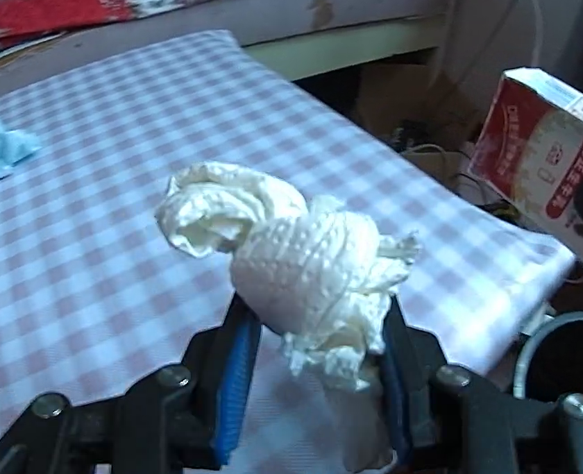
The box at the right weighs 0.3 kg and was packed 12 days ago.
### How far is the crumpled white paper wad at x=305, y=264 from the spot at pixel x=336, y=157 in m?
0.245 m

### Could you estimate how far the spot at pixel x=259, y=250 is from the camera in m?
0.100 m

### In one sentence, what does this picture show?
A dark gripper is at a crumpled white wad above a surface covered with a checkered cloth.

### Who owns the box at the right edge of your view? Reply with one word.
Unknown

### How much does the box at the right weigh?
The box at the right weighs 0.3 kg.

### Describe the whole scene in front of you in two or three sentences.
My dark gripper fingers are around a crumpled white wad, with a pale blue-and-white checkered cloth spread out behind it. A red and white box is at the right edge, and a small light blue item is at the left edge. Red fabric is visible at the top left, and there is a cluttered, dim area beyond the cloth on the right.

